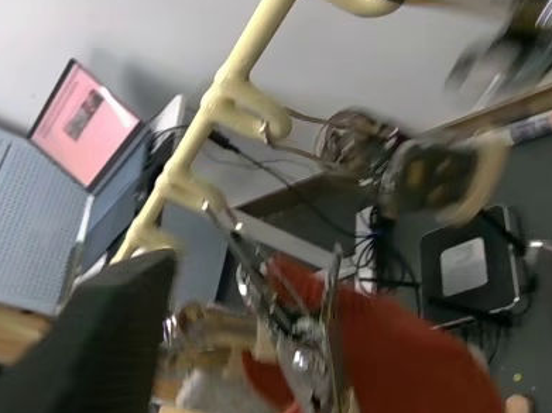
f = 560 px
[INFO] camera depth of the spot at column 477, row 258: 1114 mm
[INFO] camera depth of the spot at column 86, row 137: 1323 mm
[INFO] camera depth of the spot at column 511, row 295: 1020 mm
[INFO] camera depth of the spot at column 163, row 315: 101 mm
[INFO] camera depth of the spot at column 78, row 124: 1313 mm
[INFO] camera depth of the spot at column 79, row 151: 1364 mm
